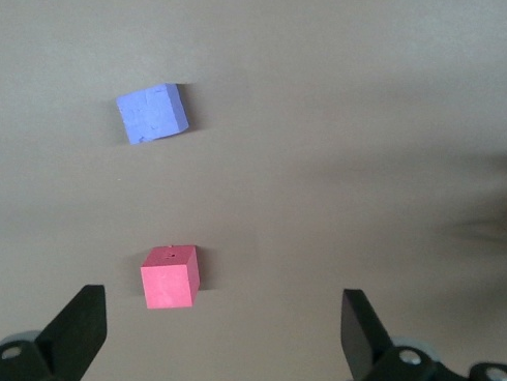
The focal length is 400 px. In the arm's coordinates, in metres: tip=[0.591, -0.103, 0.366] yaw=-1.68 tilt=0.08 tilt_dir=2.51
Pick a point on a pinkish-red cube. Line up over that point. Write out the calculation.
Pinkish-red cube: pixel (170, 277)
Where the gripper would land: (253, 162)
Error right in the picture ~ -0.106 m
Error up in the picture ~ -0.137 m
Picture right, in the arm's axes = (cos(yaw), sin(yaw)) = (cos(-1.68), sin(-1.68)) = (-0.109, -0.994)
Picture up, in the arm's axes = (-sin(yaw), cos(yaw)) = (0.994, -0.109)
Move = error right * picture right + error up * picture up = -0.106 * (-0.109, -0.994) + (-0.137) * (0.994, -0.109) = (-0.125, 0.120) m
Target = tip + move = (0.591, -0.103) + (-0.125, 0.120) = (0.466, 0.017) m
Length of the move = sqrt((-0.125)**2 + 0.120**2) = 0.173 m
Lined up to begin with (within 0.02 m)? 0.173 >= 0.02, so no
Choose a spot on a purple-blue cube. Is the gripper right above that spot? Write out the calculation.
Purple-blue cube: pixel (152, 113)
Where the gripper would land: (253, 162)
Error right in the picture ~ -0.113 m
Error up in the picture ~ 0.069 m
Picture right, in the arm's axes = (cos(yaw), sin(yaw)) = (cos(-1.68), sin(-1.68)) = (-0.109, -0.994)
Picture up, in the arm's axes = (-sin(yaw), cos(yaw)) = (0.994, -0.109)
Move = error right * picture right + error up * picture up = -0.113 * (-0.109, -0.994) + 0.069 * (0.994, -0.109) = (0.081, 0.105) m
Target = tip + move = (0.591, -0.103) + (0.081, 0.105) = (0.672, 0.002) m
Length of the move = sqrt(0.081**2 + 0.105**2) = 0.133 m
Lined up (within 0.02 m)? 0.133 >= 0.02, so no
